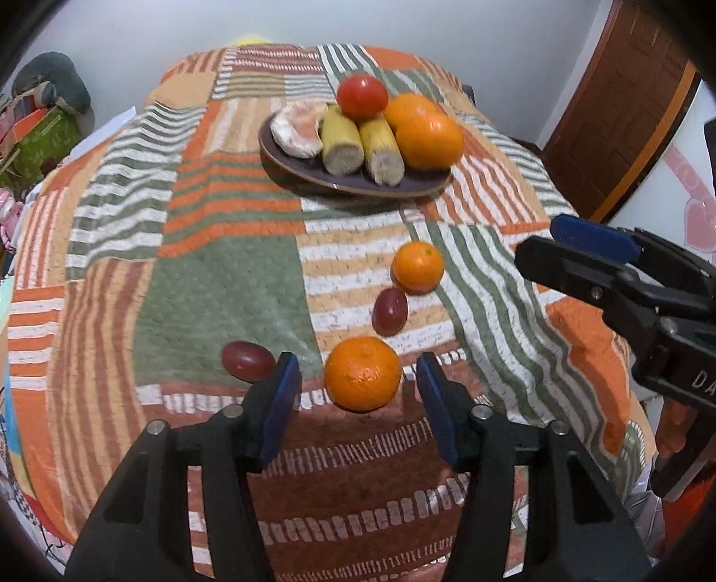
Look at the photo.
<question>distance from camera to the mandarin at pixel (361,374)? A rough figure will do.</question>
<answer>Roughly 12 cm from the viewpoint.</answer>
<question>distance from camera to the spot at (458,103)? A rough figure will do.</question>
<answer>Roughly 42 cm from the viewpoint.</answer>
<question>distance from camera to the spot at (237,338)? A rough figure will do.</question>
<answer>Roughly 14 cm from the viewpoint.</answer>
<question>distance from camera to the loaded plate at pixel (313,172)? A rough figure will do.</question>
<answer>Roughly 21 cm from the viewpoint.</answer>
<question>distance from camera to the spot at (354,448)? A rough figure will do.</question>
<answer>Roughly 11 cm from the viewpoint.</answer>
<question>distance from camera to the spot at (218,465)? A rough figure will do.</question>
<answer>Roughly 5 cm from the viewpoint.</answer>
